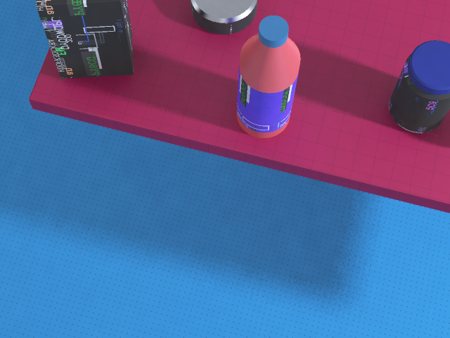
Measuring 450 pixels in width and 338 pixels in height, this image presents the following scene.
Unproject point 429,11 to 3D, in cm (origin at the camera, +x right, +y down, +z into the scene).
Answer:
(26.3, -20.2, 107.2)

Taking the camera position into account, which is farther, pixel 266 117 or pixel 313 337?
pixel 313 337

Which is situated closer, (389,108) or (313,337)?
(389,108)

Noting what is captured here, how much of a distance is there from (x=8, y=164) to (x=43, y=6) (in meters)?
0.861

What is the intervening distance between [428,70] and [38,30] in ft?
3.667

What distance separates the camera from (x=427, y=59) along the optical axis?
3.005 feet

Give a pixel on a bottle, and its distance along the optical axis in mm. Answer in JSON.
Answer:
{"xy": [267, 79], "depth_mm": 872}

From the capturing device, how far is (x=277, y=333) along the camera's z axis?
156.5 cm

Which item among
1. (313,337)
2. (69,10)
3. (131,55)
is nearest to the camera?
(69,10)

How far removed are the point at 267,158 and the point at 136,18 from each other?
0.253m

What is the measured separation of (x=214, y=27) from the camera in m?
1.038

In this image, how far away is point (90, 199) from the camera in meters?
1.664

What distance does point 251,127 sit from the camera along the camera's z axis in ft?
3.222

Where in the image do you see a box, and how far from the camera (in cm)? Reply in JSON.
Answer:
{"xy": [88, 36], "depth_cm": 94.3}

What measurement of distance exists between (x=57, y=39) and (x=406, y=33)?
1.433 feet

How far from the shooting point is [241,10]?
102.7cm

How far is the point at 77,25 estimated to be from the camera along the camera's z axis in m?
0.921

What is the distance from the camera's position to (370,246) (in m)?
1.634

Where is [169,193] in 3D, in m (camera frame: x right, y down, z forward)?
(-0.111, 0.049, 1.671)
